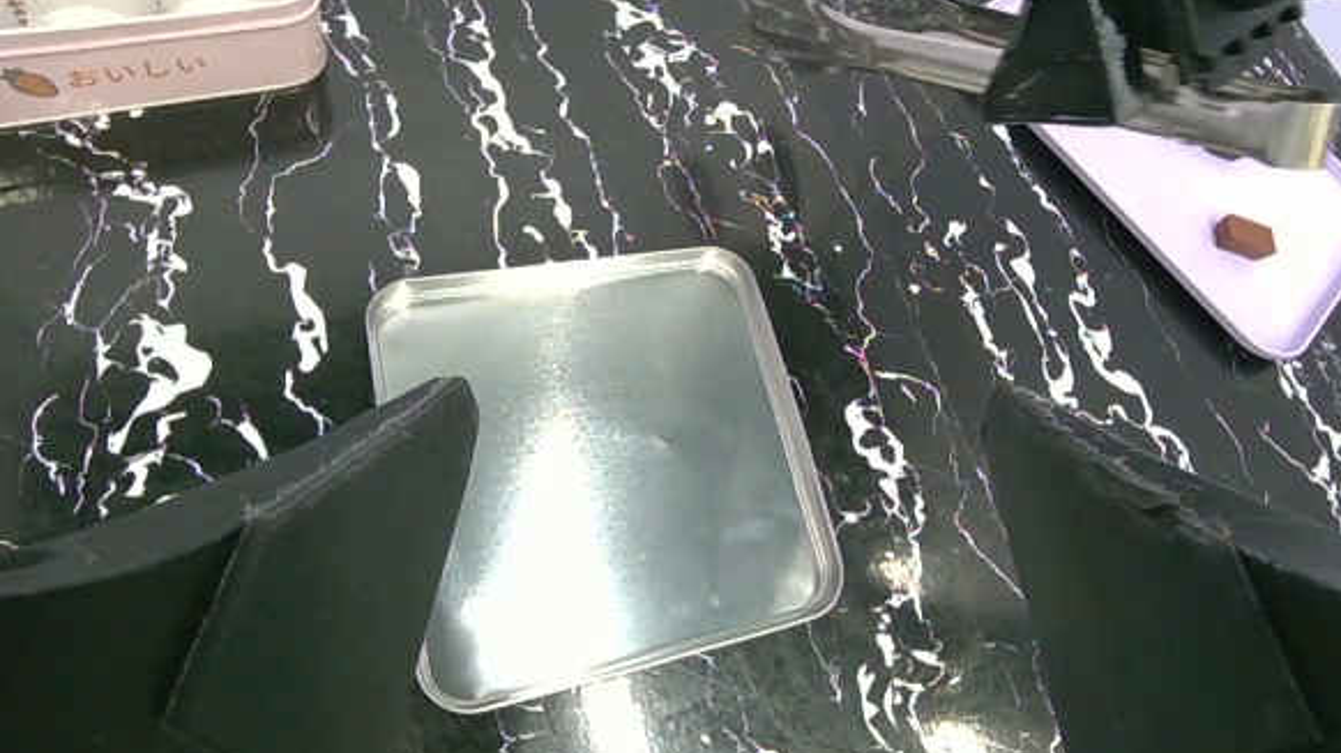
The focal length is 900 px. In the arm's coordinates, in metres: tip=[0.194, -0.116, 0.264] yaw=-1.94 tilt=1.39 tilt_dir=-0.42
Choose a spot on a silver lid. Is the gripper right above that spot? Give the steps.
Silver lid: at (600, 461)
Going straight down, the gripper lands at: (539, 637)
Error right in the image ≈ 0.018 m
Error up in the image ≈ 0.076 m
Image right, in the arm's axes = (cos(yaw), sin(yaw)) = (cos(-1.94), sin(-1.94)) = (-0.361, -0.933)
Image up, in the arm's axes = (-sin(yaw), cos(yaw)) = (0.933, -0.361)
Move = error right × image right + error up × image up = 0.018 × (-0.361, -0.933) + 0.076 × (0.933, -0.361) = (0.064, -0.044) m
Goal = tip + move = (0.194, -0.116) + (0.064, -0.044) = (0.258, -0.160) m
Length of the move = √(0.064² + (-0.044)²) = 0.078 m
Lined up (within 0.02 m)? 0.078 ≥ 0.02, so no
